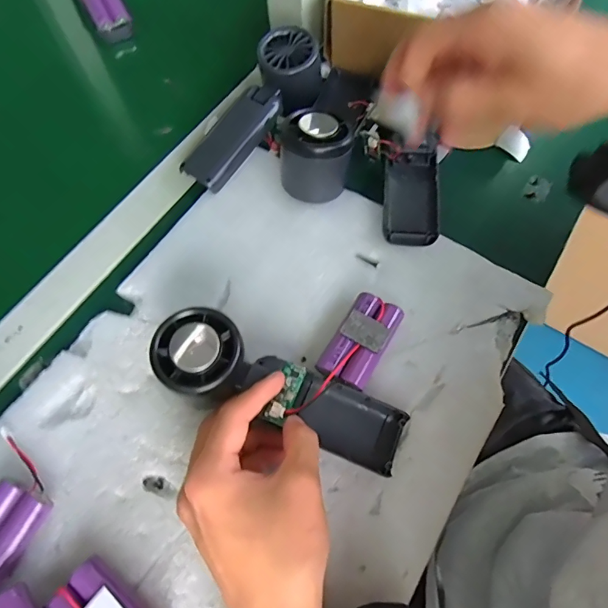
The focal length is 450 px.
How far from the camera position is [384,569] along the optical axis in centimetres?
26.3

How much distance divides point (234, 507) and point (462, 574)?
0.925 feet

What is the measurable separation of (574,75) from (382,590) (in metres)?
0.294

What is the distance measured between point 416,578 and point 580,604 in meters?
0.101

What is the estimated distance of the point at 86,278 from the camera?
1.167 ft

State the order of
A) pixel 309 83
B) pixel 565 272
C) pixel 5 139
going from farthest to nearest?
1. pixel 565 272
2. pixel 5 139
3. pixel 309 83

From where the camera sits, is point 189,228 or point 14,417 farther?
point 189,228

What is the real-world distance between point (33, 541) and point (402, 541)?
0.739 feet

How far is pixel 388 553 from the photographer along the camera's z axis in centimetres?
26.7

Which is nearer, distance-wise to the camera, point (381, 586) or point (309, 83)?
point (381, 586)

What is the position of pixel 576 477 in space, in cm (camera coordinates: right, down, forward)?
(24.1, 15.4, 39.5)

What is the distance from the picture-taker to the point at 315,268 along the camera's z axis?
0.350 m

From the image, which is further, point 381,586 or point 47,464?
point 47,464

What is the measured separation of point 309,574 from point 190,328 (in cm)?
14.8

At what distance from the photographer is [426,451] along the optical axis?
0.289m

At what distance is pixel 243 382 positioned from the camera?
11.19 inches

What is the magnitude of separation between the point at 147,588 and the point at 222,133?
0.336 metres

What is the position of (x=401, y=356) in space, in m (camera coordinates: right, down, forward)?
(0.069, 0.037, 0.313)

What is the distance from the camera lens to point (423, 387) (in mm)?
305

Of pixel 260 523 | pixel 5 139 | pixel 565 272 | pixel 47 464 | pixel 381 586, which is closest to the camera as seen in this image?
pixel 260 523

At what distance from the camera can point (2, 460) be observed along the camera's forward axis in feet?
0.942

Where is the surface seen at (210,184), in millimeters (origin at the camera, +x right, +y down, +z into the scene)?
(-78, -100, 373)

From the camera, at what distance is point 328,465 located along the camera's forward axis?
0.951 ft
